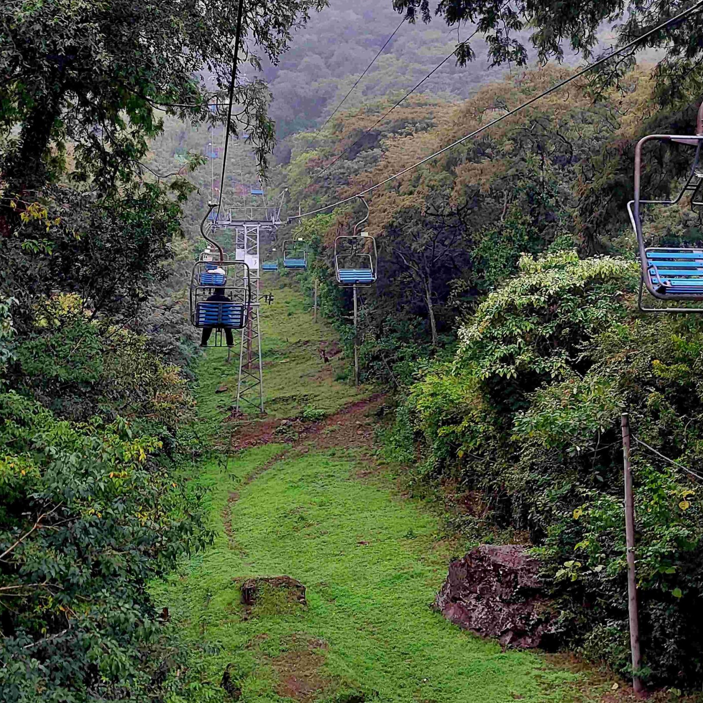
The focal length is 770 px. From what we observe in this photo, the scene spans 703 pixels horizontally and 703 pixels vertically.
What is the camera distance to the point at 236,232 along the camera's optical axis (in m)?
45.4

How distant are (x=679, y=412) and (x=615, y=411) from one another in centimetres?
84

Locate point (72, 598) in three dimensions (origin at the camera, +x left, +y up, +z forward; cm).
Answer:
(169, -150, 463)

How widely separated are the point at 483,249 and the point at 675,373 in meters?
10.5

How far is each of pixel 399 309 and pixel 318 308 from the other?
14624mm

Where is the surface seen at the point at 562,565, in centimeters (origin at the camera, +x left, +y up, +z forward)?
(-283, -288, 1020)

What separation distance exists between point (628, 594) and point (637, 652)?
650 millimetres

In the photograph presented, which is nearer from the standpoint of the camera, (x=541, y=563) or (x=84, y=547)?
(x=84, y=547)

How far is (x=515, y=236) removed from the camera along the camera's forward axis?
60.2ft

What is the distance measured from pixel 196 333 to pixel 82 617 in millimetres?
25790

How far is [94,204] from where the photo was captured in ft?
31.8

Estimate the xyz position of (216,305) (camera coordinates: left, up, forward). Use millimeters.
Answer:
(1761, 595, 10064)

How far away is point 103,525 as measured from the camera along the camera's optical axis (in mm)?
4886

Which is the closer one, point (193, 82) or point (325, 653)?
point (193, 82)

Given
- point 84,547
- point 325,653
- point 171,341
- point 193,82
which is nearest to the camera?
point 84,547

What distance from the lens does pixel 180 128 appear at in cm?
7118

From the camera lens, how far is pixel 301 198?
39.7 metres

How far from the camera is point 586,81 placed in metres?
17.9

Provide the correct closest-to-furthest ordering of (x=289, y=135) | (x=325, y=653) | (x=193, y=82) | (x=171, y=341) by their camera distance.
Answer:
(x=193, y=82)
(x=325, y=653)
(x=171, y=341)
(x=289, y=135)

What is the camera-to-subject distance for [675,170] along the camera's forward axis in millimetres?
9503

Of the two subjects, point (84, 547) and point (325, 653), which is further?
point (325, 653)

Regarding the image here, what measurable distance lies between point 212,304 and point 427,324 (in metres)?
13.3

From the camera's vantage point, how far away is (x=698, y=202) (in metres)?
4.95
